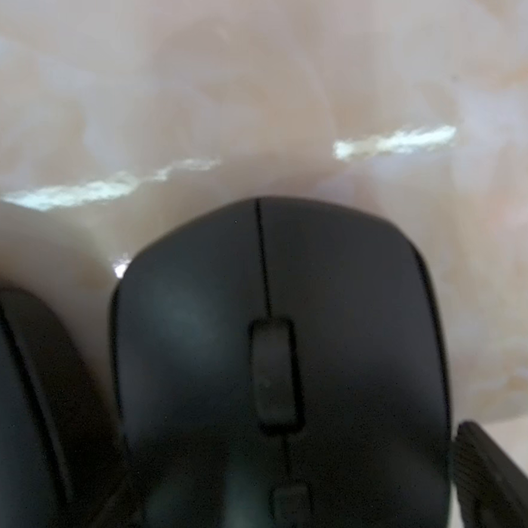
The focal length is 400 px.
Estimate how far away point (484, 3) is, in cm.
6.4
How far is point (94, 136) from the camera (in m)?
0.067
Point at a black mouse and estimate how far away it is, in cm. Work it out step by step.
Location: (283, 513)
Endpoints: (119, 402), (447, 392)
Apparent size = √((447 - 119)² + (402 - 392)²) = 328 px
True size ≈ 5.4 cm
Depth = focal length · true size / apparent size = 400 · 5.4 / 328 = 6.6 cm
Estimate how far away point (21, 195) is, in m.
0.071
